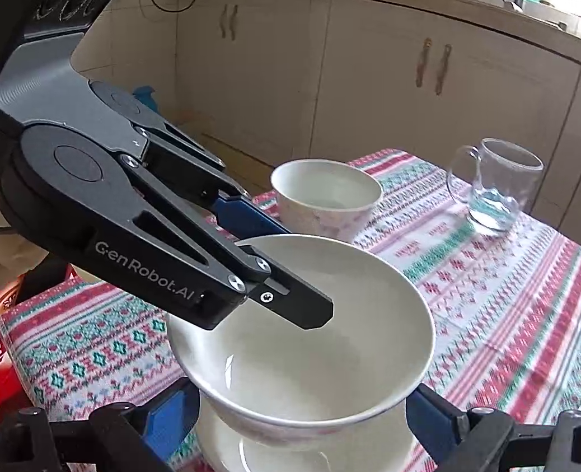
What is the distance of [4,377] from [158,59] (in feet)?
5.475

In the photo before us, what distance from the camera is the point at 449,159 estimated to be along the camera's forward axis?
3.559 feet

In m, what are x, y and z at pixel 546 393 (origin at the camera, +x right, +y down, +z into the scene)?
(0.205, 0.119, 0.271)

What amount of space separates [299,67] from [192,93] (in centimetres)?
66.2

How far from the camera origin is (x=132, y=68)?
163.7 centimetres

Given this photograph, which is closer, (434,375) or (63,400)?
(63,400)

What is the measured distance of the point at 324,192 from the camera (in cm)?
45.3

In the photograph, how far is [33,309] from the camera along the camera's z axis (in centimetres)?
30.3

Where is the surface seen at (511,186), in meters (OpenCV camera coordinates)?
(0.251, -0.064, 0.431)

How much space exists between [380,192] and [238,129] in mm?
1351

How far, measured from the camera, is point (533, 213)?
37.65 inches

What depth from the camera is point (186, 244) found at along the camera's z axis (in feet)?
0.410

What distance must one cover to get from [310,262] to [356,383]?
58mm

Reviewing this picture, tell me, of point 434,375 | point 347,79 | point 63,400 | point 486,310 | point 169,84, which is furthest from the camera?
point 169,84

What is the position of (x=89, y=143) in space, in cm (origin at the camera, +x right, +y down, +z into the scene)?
(-6.8, -3.3, 12.8)

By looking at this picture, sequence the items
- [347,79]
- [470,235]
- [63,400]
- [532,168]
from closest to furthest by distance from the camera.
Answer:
[63,400] < [532,168] < [470,235] < [347,79]

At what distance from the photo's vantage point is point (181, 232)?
0.129 m

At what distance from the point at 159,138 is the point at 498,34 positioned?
0.985 meters

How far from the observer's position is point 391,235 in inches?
17.43

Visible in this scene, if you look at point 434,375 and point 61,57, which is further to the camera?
point 434,375

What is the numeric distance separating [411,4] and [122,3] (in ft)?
3.853

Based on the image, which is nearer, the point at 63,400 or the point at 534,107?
the point at 63,400

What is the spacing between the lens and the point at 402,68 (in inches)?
42.69
